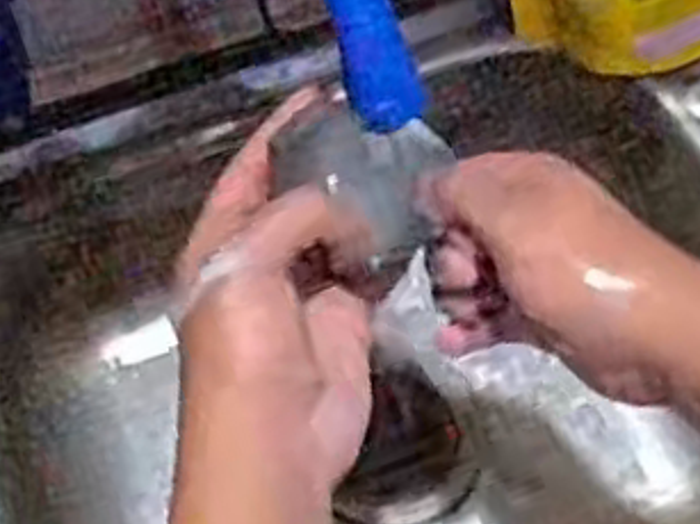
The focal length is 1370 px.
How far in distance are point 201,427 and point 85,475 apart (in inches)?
13.37

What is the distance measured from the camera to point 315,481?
47.5 centimetres

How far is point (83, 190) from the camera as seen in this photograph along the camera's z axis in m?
0.80

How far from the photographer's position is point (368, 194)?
538 millimetres

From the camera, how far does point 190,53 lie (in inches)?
31.39

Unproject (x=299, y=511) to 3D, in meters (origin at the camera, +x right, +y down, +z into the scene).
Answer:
(-0.016, 0.082, 0.458)

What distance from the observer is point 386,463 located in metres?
0.79

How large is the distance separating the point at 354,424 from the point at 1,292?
1.121ft

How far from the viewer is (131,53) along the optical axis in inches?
31.06

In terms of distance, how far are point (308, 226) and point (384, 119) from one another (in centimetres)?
5.3

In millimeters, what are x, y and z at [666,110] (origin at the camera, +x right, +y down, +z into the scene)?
(180, -86, 770)

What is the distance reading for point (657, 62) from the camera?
0.75m

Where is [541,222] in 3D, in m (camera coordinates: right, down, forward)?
(0.067, -0.014, 0.479)

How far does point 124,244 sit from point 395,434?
7.60 inches

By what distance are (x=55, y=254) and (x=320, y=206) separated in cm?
33.5

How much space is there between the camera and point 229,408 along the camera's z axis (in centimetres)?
46.3

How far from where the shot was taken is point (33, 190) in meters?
0.79
